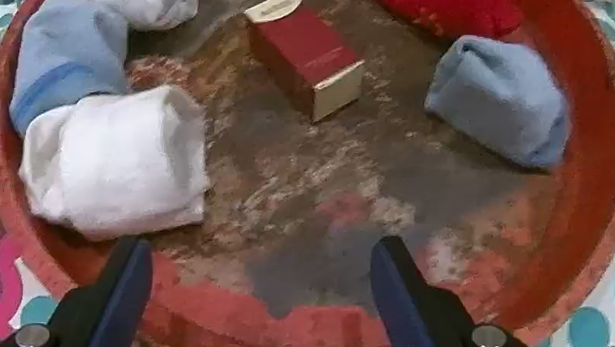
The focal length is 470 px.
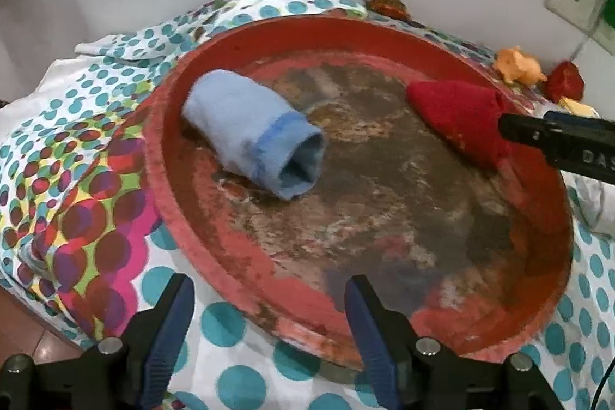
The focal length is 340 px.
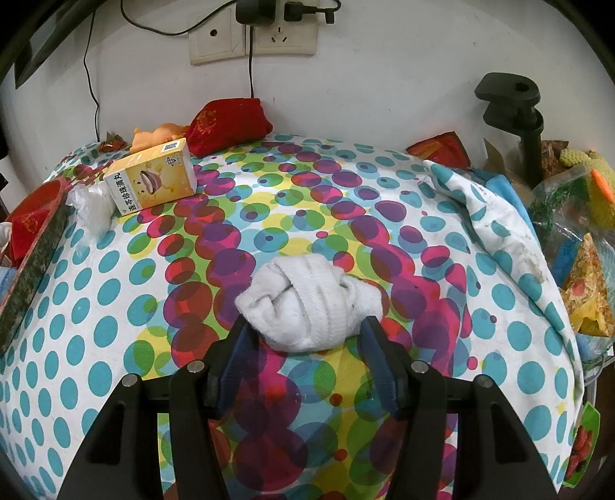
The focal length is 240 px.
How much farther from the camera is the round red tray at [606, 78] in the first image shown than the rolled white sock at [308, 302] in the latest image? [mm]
90
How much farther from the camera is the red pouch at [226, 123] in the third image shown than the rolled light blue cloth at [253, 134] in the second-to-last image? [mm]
52
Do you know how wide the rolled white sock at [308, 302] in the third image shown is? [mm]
53
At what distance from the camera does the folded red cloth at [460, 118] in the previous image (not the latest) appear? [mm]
232
